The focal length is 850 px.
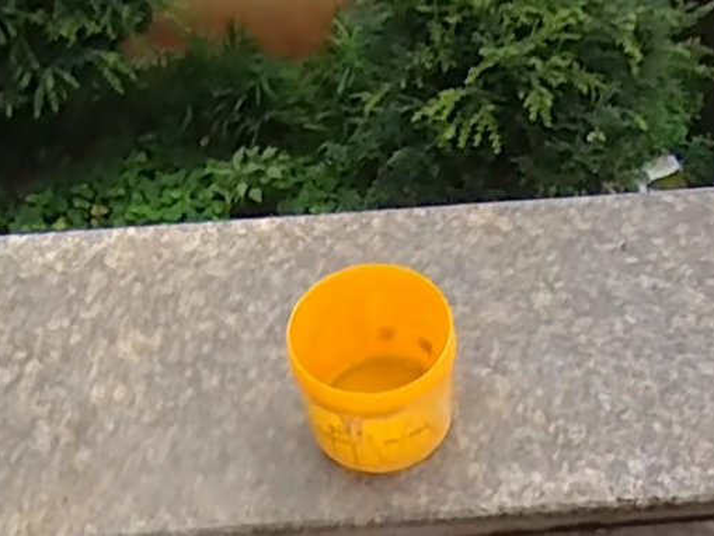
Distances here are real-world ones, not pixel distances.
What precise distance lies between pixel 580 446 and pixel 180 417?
0.254 metres

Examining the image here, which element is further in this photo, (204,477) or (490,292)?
(490,292)

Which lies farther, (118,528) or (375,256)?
(375,256)

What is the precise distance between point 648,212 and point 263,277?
29.3cm

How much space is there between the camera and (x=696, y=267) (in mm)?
594

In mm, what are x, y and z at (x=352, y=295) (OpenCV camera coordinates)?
(-3, 17, 534)

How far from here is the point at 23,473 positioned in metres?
0.541

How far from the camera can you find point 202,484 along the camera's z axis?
1.724 ft

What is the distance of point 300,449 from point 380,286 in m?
0.113

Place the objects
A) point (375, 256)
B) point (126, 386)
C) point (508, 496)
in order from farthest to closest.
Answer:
point (375, 256)
point (126, 386)
point (508, 496)

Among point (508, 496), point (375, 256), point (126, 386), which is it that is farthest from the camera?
point (375, 256)

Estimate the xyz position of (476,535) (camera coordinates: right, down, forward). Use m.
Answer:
(0.075, 0.169, 0.536)

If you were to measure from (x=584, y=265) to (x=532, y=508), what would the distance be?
0.631 feet

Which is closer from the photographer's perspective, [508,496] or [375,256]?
[508,496]

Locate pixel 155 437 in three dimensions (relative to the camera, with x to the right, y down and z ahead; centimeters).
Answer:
(-12.8, 10.8, 55.0)

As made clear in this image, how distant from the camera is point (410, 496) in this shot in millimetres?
507

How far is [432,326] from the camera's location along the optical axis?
52.7cm

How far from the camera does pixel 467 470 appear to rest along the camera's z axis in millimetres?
515

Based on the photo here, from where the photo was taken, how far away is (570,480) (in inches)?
19.73

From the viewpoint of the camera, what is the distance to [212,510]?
1.687 ft

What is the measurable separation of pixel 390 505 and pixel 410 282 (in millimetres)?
133

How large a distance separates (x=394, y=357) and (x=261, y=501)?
0.126m

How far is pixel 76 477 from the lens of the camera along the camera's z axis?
53.5 cm
